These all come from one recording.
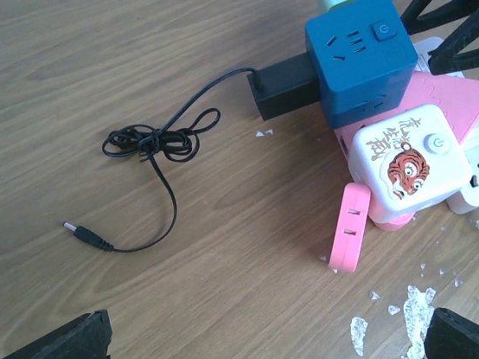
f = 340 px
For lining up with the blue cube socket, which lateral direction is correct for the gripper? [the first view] right
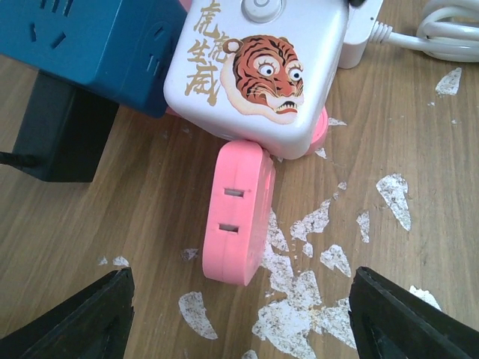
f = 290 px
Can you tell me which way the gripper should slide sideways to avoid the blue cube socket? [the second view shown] right
